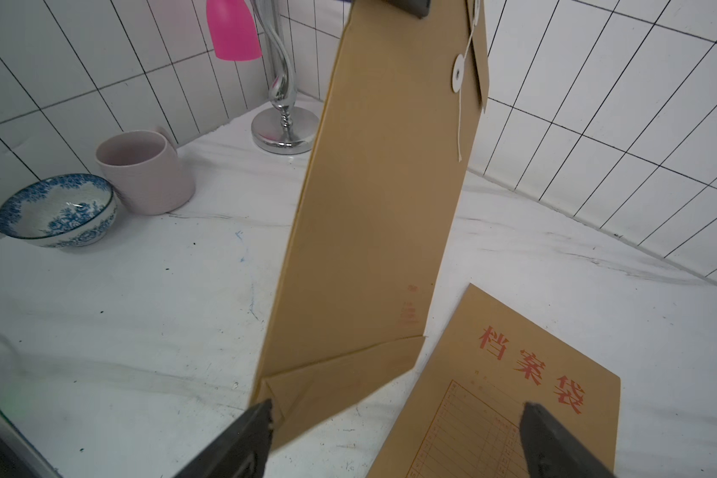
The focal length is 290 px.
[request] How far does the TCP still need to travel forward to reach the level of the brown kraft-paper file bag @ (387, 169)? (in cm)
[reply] The brown kraft-paper file bag @ (387, 169): 9.9 cm.
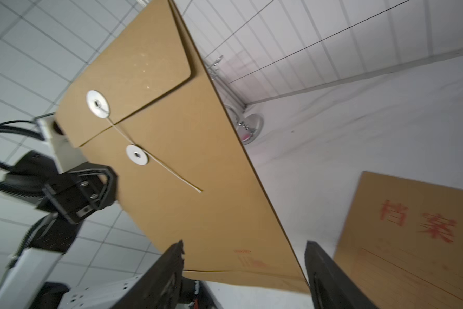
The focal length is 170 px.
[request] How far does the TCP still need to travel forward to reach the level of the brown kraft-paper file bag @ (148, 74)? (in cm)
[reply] The brown kraft-paper file bag @ (148, 74): 7.5 cm.
